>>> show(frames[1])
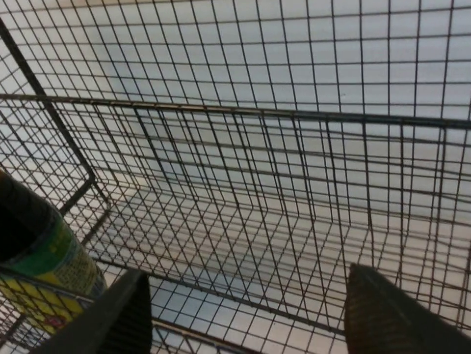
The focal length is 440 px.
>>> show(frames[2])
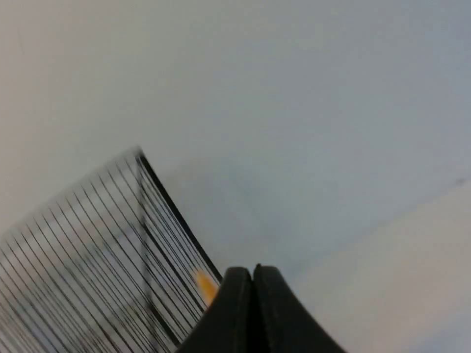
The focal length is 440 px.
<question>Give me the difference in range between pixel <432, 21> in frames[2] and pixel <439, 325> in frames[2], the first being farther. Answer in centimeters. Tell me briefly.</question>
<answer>Something like 6.7 centimeters.</answer>
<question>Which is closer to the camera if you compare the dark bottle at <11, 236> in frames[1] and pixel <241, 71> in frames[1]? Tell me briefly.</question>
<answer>Going with the dark bottle at <11, 236> in frames[1].</answer>
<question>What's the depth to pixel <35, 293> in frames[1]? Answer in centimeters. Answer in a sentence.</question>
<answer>Its depth is about 24.2 centimeters.</answer>
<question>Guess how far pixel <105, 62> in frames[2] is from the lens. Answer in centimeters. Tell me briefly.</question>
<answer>49.0 centimeters or so.</answer>
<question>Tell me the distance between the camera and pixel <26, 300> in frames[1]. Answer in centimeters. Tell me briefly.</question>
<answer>Around 25.2 centimeters.</answer>
